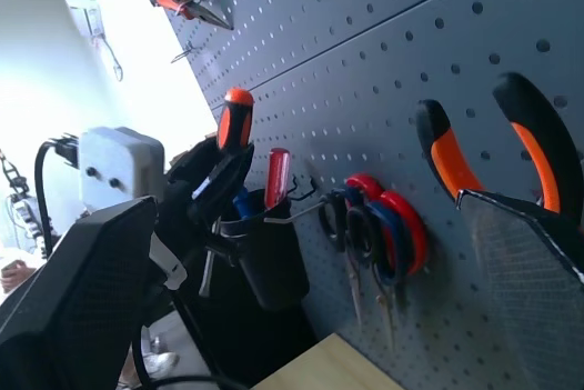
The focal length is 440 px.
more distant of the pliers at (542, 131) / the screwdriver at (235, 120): The screwdriver
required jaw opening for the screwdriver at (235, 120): 2.3 centimeters
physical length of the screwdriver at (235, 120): 4.9 centimeters
